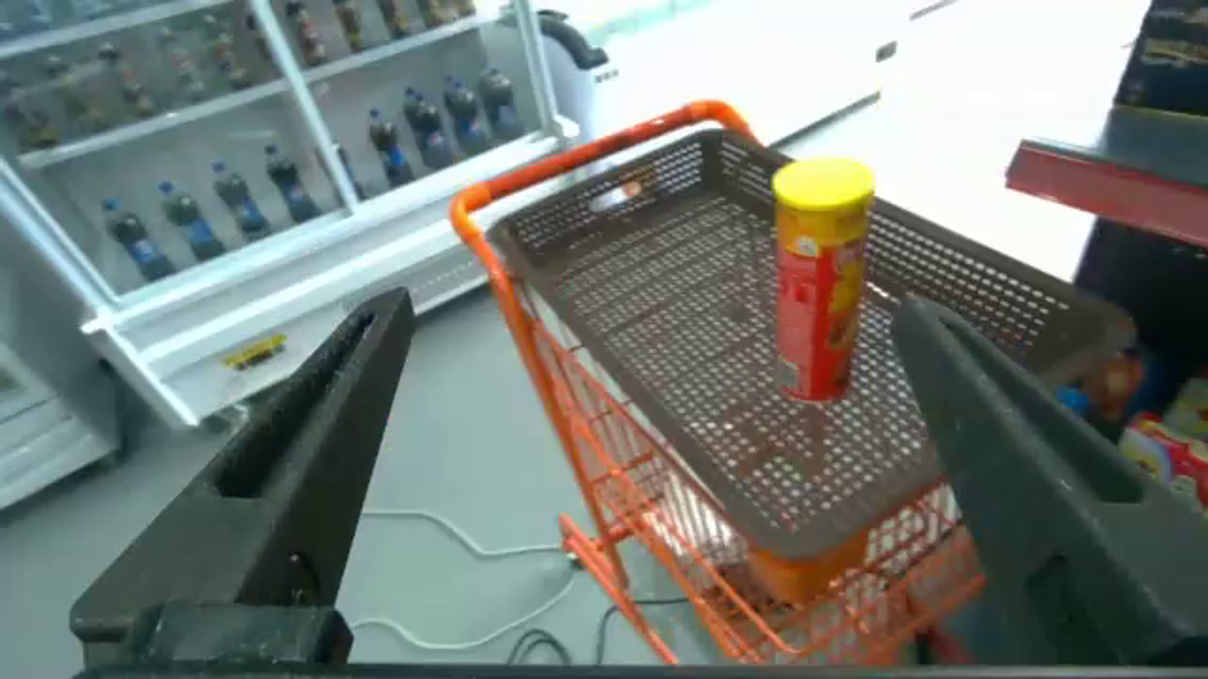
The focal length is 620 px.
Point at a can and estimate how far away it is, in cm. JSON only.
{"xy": [820, 187], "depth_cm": 44.3}
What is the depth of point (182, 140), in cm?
148.7
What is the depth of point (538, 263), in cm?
75.5
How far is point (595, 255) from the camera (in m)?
0.748
